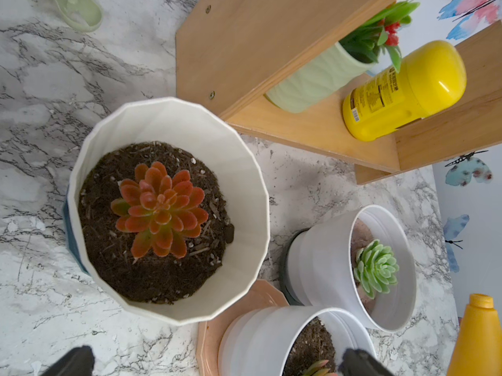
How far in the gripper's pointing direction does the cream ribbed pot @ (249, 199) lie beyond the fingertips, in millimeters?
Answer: 140 mm.
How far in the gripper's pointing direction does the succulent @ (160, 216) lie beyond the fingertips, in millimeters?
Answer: 95 mm.
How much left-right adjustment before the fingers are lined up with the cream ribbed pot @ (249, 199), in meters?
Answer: Right 0.027 m.
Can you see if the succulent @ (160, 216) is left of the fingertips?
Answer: Yes.
